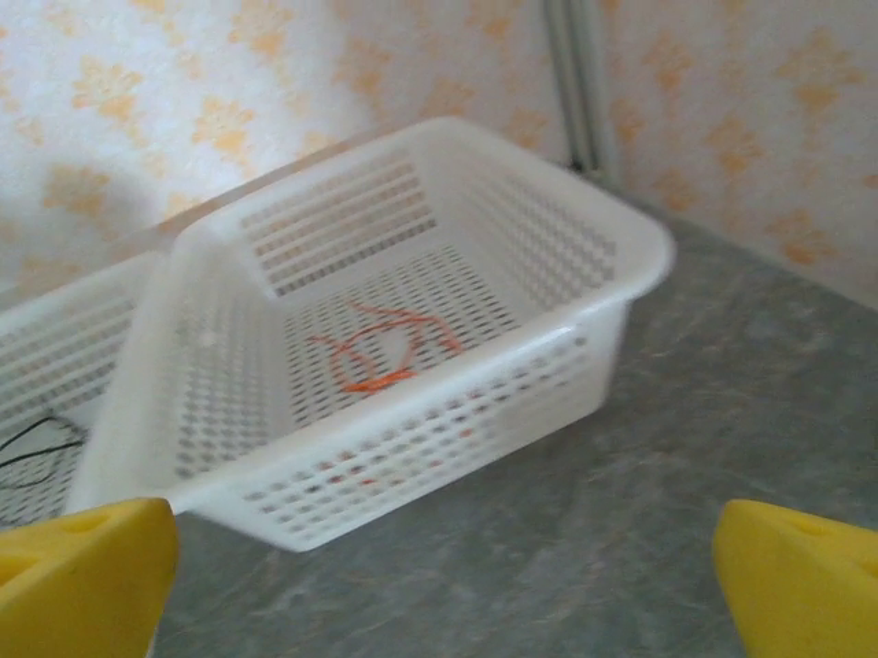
Prompt: Say the depth of the white basket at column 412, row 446. Round it. Say it as you would aloud.
Response: Ten inches.

